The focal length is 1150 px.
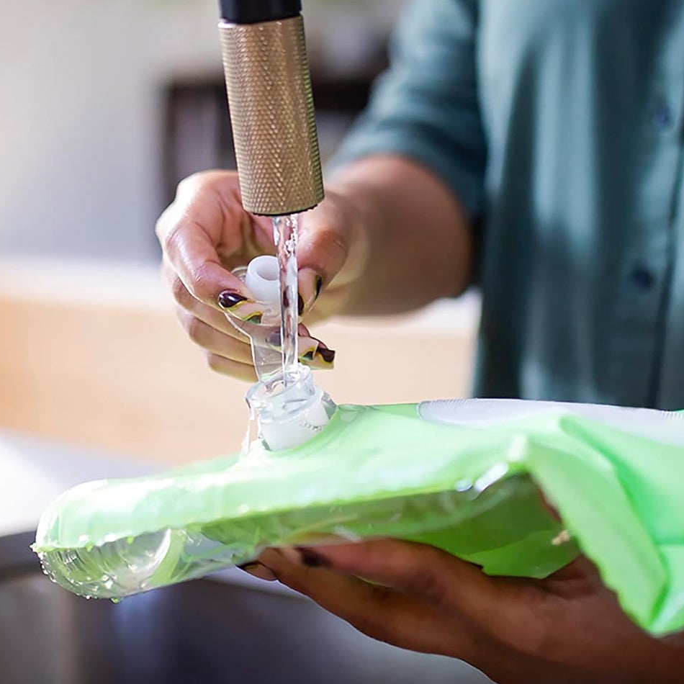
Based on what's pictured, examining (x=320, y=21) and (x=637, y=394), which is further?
(x=320, y=21)

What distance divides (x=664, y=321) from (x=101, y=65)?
1.83 m

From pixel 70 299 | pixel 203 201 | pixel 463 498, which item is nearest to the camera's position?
pixel 463 498

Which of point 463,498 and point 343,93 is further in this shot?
point 343,93

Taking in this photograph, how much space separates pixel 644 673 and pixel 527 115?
46cm

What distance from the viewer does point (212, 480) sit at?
0.98 feet

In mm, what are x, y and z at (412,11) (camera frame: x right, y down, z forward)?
(51, -239, 827)

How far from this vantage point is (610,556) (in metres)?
0.23

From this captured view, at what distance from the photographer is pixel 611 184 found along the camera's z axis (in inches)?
25.9

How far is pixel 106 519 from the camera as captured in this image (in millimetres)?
312

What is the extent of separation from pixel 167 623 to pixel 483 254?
0.37 meters

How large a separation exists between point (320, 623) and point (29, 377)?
153cm

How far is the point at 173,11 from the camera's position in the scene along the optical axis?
232 centimetres

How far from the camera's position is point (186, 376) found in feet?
5.69

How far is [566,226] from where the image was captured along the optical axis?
68 centimetres

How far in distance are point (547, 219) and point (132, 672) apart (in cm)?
36

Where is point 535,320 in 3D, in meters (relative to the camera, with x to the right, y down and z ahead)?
(0.12, -0.01, 0.71)

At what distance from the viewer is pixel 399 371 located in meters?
1.57

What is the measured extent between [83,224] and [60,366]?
1.68 feet

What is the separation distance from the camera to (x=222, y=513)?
0.92ft

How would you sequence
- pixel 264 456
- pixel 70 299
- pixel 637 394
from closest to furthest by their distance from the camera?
pixel 264 456
pixel 637 394
pixel 70 299

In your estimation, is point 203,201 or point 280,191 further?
point 203,201

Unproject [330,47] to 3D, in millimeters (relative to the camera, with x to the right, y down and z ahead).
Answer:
(-22, -540, 2101)
